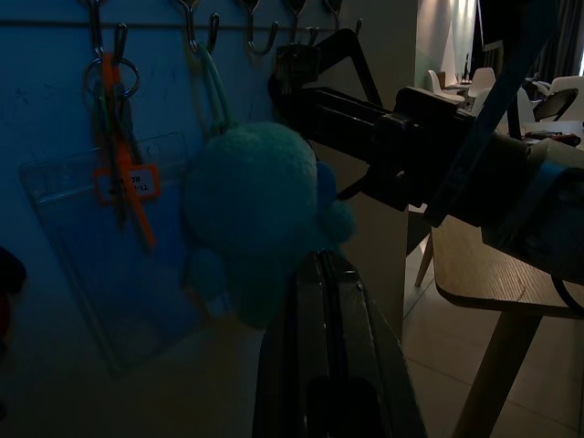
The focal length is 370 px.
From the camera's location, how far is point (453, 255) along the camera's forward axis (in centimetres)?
49.8

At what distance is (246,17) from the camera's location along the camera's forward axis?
0.197 metres

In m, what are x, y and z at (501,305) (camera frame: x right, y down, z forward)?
(0.223, 0.097, 0.399)

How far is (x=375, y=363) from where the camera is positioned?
0.228 feet

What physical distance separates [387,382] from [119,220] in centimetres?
13.3

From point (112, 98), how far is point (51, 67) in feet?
0.070

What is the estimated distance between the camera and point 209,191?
6.18 inches

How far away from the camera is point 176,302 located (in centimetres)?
18.9

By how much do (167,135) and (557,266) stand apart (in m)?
0.191

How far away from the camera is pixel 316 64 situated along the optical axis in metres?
0.219

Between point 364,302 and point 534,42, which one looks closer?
point 364,302

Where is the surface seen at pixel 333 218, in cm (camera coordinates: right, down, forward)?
(1.8, 0.1, 17.3)

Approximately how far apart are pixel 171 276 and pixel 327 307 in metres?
0.122

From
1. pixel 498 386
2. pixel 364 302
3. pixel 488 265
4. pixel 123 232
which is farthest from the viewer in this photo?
pixel 498 386

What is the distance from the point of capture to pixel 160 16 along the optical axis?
15.9 cm

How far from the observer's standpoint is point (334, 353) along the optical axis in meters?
0.072

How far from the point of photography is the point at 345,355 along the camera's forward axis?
0.070m

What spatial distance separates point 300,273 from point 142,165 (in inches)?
3.86

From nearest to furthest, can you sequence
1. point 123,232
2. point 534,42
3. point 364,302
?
point 364,302, point 534,42, point 123,232

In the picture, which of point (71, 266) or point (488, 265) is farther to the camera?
point (488, 265)

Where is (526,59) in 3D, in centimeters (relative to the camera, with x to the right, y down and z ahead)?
(8.8, -5.9, 13.9)

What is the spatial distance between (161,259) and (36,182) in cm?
6.2

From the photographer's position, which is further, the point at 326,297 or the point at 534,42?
the point at 534,42
